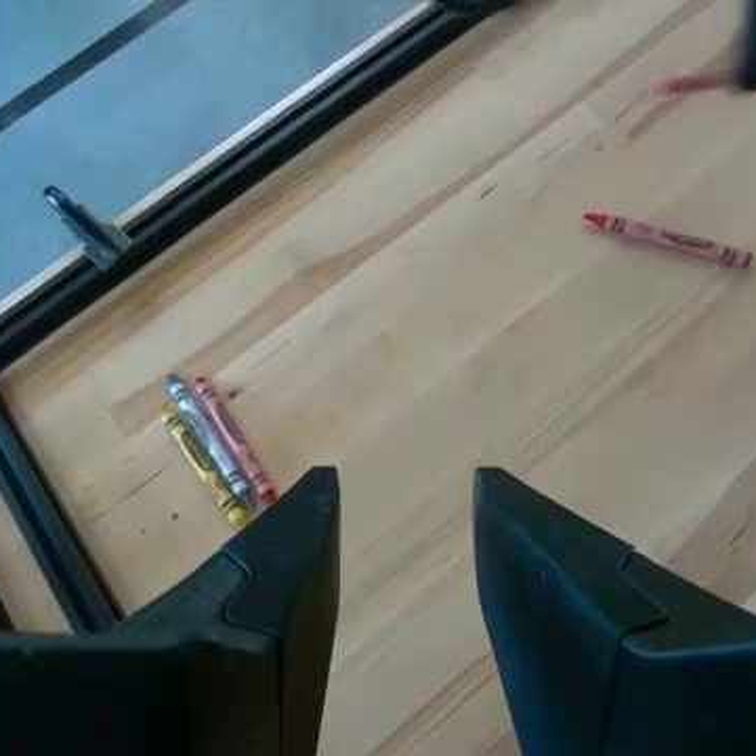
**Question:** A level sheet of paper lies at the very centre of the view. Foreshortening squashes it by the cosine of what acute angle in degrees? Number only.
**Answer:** 22

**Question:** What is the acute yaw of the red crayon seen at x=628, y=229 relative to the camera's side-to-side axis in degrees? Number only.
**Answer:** 22

